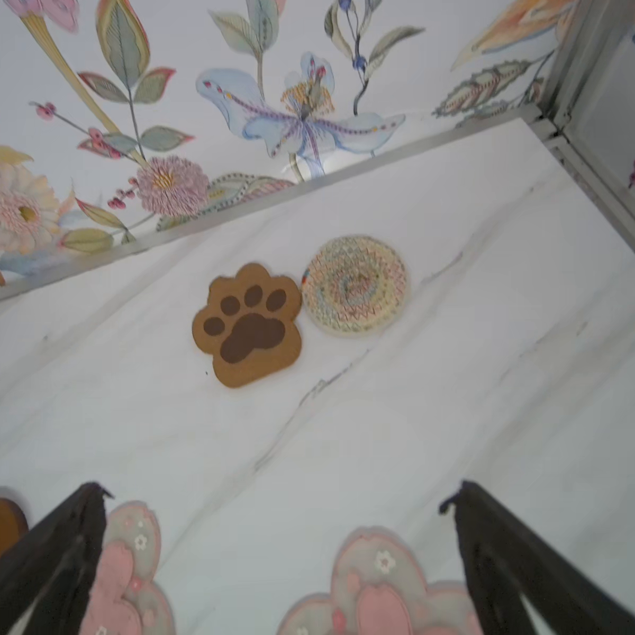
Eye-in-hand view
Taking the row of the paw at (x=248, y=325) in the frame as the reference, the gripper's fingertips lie below it.
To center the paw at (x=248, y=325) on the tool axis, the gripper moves 2.4 cm to the left and 9.5 cm down.
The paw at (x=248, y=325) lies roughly 26.9 cm from the fingertips.
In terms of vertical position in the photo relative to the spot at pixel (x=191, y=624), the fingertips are further up.
